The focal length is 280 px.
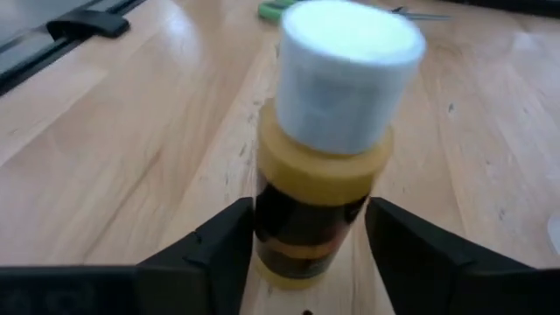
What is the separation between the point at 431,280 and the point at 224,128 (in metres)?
0.137

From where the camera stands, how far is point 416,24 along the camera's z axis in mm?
316

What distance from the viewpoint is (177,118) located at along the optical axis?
6.93 inches

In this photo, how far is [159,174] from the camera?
14.6 cm

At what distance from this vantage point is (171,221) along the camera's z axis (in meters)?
0.129

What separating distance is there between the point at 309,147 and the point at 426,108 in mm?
183

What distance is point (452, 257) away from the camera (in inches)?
2.38

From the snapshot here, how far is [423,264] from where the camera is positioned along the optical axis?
69mm

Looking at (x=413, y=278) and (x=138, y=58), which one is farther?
(x=138, y=58)

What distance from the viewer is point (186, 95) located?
0.192 meters

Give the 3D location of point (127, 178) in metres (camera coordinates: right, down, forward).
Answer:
(-0.079, 0.011, 0.143)

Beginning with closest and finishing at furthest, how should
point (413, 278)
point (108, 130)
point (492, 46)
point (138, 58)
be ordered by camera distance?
point (413, 278) < point (108, 130) < point (138, 58) < point (492, 46)

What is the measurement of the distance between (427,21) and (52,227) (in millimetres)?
386

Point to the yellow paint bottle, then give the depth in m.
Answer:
[323,150], 0.058 m

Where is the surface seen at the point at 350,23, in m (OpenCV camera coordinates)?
(0.013, -0.025, 0.051)

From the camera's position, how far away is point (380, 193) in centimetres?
15.0

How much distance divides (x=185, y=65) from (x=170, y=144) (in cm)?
8.7

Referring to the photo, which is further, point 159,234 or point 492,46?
point 492,46
